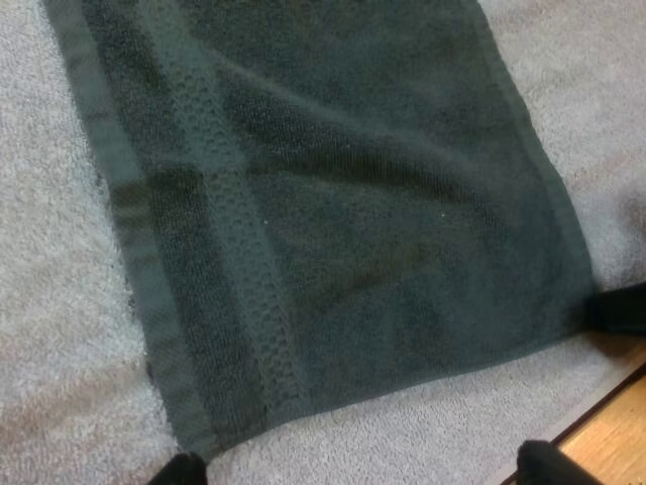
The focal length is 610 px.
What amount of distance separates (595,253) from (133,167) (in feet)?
0.96

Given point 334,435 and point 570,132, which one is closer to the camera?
point 334,435

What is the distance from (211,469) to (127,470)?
3.6 centimetres

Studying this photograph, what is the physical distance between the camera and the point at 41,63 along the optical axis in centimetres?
29.9

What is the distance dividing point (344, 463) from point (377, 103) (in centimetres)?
20.1

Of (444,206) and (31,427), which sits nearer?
(31,427)

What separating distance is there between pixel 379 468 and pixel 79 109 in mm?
231

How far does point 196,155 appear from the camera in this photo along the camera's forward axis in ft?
1.03

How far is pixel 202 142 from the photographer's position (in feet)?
1.04

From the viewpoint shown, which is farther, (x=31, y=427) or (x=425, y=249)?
(x=425, y=249)

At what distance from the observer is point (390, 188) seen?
13.88 inches

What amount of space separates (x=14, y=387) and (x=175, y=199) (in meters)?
0.11

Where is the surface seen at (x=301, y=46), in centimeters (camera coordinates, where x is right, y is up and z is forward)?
(-1.9, 11.8, 35.2)

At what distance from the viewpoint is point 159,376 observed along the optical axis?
283mm

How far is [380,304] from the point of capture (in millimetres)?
334

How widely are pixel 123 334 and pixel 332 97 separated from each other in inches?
6.75

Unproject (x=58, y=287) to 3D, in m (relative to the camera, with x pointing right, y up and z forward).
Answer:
(-0.123, -0.015, 0.276)

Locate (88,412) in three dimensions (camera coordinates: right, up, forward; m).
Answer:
(-0.107, -0.069, 0.268)

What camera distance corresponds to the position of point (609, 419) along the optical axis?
1.236 ft

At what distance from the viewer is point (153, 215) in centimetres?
29.9

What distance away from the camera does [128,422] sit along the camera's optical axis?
27.3 centimetres
